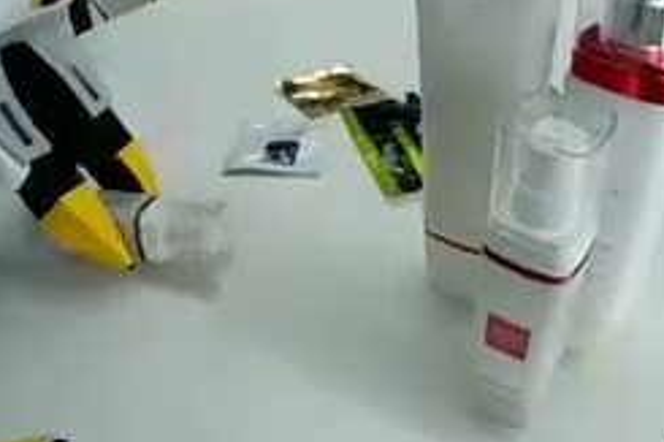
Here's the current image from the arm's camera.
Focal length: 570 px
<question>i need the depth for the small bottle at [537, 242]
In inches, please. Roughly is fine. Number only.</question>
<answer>6</answer>
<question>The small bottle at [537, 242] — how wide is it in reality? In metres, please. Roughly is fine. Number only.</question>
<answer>0.03</answer>
